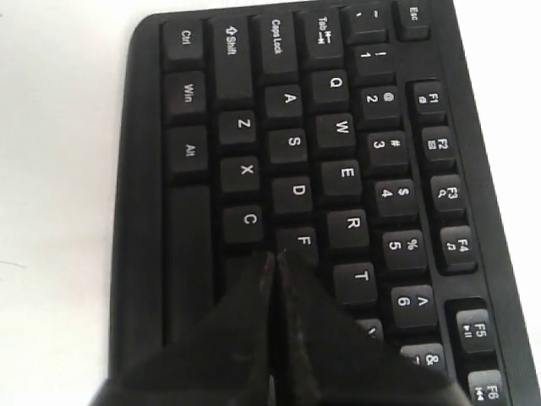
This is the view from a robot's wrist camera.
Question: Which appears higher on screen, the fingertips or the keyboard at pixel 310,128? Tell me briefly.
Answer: The keyboard at pixel 310,128 is higher in the picture.

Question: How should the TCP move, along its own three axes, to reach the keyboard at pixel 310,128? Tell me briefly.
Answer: That's 15 millimetres to the right, 39 millimetres up and 55 millimetres forward.

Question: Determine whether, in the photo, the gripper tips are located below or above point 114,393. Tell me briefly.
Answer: The gripper tips appear above point 114,393 in the photo.

